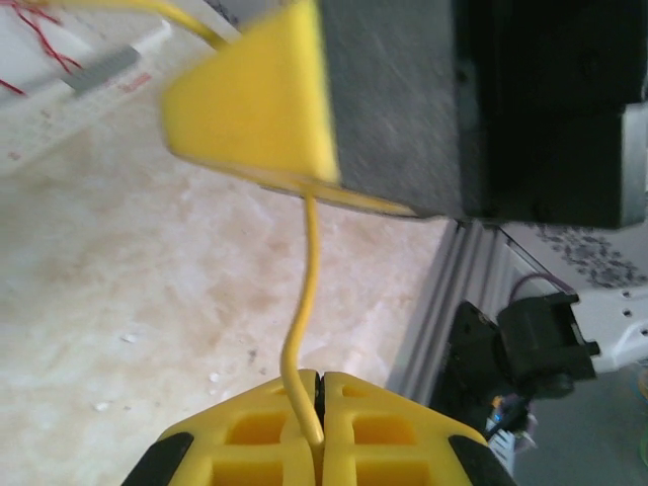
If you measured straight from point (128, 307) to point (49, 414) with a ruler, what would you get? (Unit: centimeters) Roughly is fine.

~9 cm

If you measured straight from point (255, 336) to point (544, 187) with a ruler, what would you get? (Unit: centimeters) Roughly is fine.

~31 cm

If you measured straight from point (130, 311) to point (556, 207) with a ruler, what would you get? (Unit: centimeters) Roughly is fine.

~31 cm

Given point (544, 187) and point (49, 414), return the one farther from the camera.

Point (49, 414)

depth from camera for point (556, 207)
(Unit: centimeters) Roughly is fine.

~9 cm

